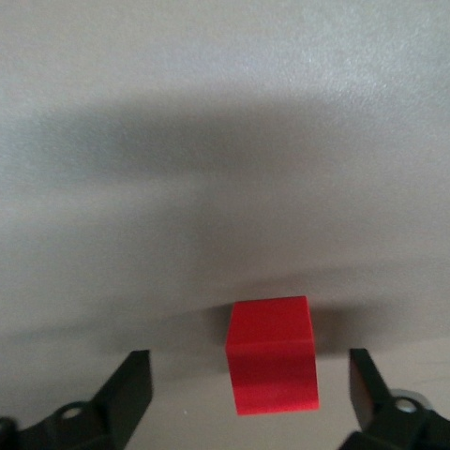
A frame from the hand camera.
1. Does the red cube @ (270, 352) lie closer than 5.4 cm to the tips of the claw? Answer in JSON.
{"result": true}
